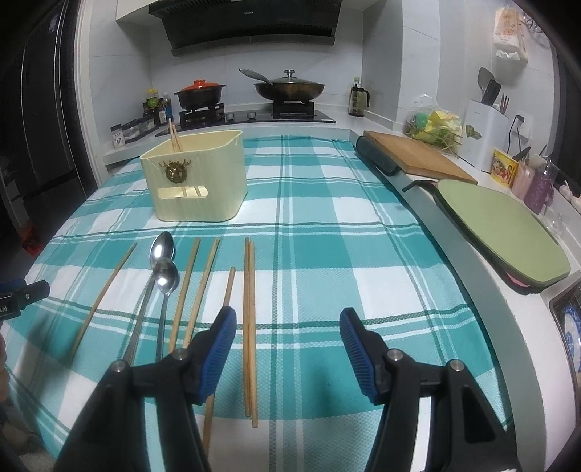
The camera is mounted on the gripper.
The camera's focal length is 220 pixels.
What depth would a depth sensor at the camera report for point (411, 137)? Tell me briefly.
Answer: Approximately 0.686 m.
What depth would a depth sensor at the camera report for point (443, 207)? Tell me briefly.
Answer: Approximately 0.268 m.
What depth would a depth sensor at the camera report for point (373, 215)? Tell me briefly.
Answer: Approximately 0.361 m.
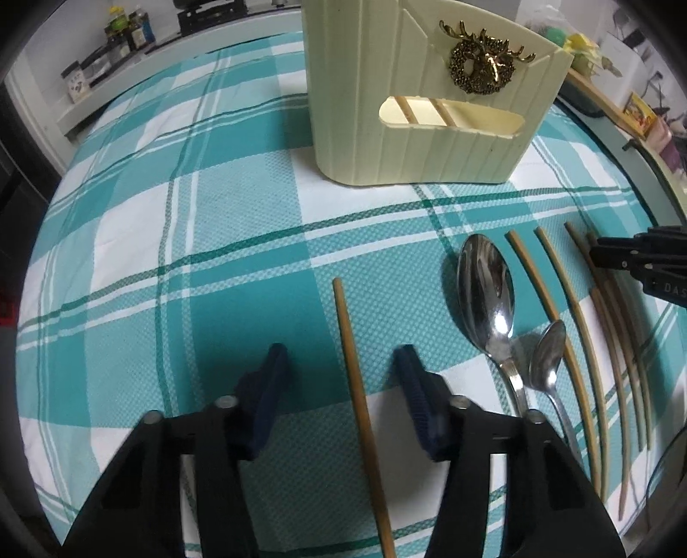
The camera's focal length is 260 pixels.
What depth would a depth sensor at the camera report for point (361, 421)? Tell me briefly.
Answer: Approximately 0.108 m.
What depth would a depth sensor at the camera report for point (318, 477)? Tell me briefly.
Answer: Approximately 0.097 m.
What depth would a depth sensor at the camera report for point (559, 383)? Tell me briefly.
Answer: Approximately 0.110 m.
